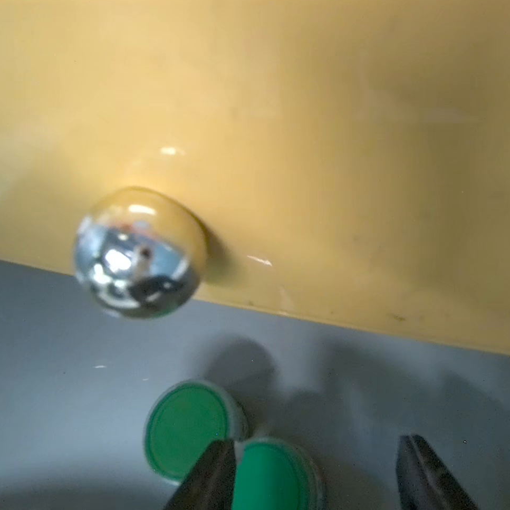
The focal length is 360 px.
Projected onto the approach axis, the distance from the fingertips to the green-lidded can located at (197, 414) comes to 28 millimetres.
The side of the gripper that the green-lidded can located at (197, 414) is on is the left.
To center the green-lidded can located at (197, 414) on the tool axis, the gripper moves 41 millimetres to the left and 21 millimetres down.
